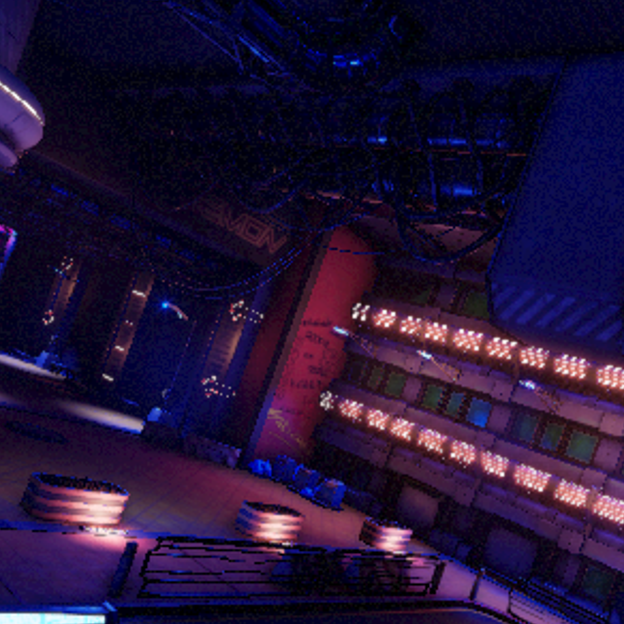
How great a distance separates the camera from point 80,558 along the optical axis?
46.5 ft

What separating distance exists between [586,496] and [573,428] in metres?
3.18

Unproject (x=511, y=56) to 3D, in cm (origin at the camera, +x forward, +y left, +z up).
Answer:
(1449, -419, 512)

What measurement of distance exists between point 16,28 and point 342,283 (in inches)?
731

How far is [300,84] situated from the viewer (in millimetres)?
13366

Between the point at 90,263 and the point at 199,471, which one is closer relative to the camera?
the point at 199,471

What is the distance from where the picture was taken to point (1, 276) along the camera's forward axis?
55590 millimetres

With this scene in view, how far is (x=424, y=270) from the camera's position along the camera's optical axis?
3313cm

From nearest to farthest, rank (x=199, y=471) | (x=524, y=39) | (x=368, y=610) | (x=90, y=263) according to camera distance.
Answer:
(x=524, y=39) → (x=368, y=610) → (x=199, y=471) → (x=90, y=263)

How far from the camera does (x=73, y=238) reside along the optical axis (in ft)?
105

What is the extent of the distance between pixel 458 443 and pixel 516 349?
465cm

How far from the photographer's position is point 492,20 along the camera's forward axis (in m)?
13.6

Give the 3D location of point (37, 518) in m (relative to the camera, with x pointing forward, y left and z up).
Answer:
(15.88, 6.12, -4.78)

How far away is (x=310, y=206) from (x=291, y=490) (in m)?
13.6

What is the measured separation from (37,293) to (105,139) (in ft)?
88.9

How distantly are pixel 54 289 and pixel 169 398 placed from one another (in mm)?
15259

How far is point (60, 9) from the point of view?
22.4m

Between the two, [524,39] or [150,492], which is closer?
[524,39]

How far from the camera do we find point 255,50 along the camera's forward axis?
1285 centimetres

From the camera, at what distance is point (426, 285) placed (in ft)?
110

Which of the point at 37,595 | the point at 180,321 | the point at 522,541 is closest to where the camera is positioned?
the point at 37,595

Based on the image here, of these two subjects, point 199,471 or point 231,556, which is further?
point 199,471

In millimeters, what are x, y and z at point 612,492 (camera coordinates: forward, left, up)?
(23467, -11164, -6703)
